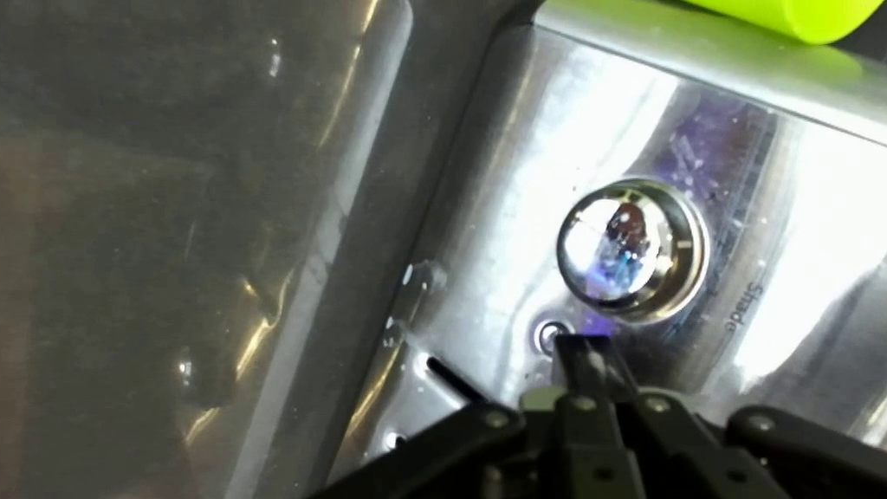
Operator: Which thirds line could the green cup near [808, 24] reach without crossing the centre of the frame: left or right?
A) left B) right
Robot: B
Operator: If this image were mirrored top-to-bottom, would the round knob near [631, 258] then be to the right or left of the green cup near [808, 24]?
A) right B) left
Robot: B
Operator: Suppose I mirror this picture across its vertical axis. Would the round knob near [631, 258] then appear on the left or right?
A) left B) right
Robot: A
